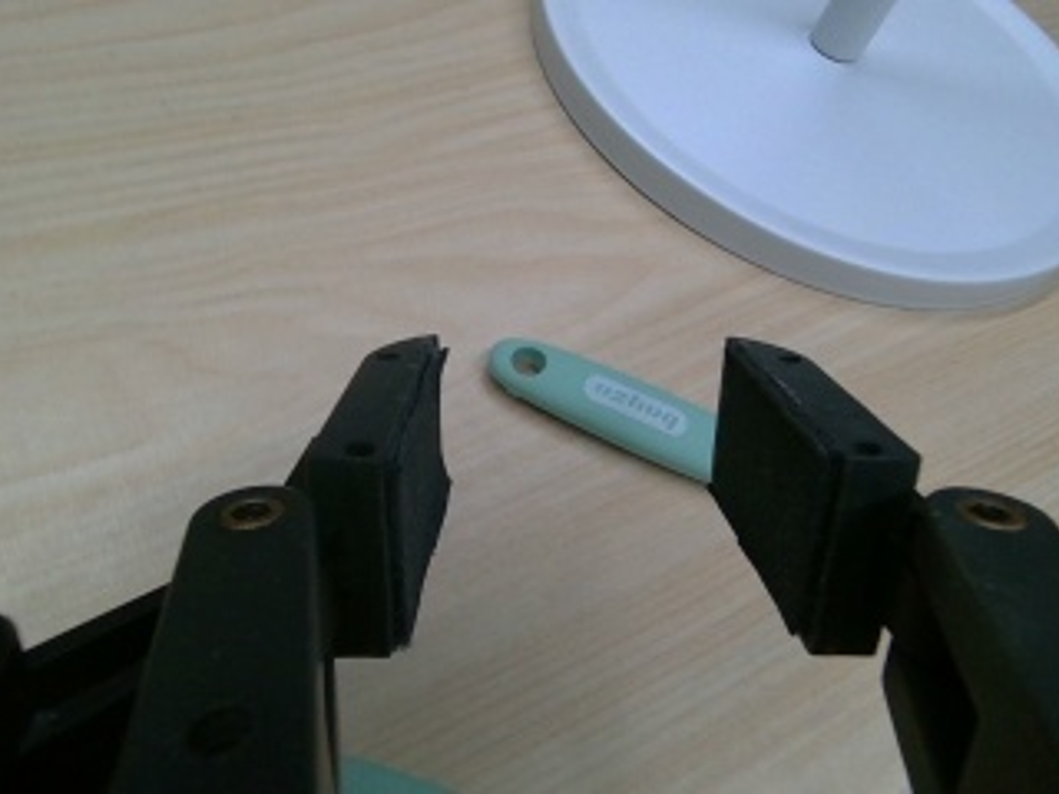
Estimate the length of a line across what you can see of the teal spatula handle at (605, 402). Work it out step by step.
True size ≈ 1.5 cm
Edge pixels: (593, 432), (619, 371)
Apparent size = √((619 − 593)² + (432 − 371)²) = 66 px
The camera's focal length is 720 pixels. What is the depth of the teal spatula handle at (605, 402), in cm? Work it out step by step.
Distance from the camera = focal length × true size ÷ apparent size = 720 × 1.5 ÷ 66 = 16.4 cm
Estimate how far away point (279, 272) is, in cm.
16.7
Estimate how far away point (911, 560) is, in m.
0.075
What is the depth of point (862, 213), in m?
0.205
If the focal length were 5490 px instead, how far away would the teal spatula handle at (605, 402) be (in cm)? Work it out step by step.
Distance from the camera = focal length × true size ÷ apparent size = 5490 × 1.5 ÷ 66 = 124.8 cm
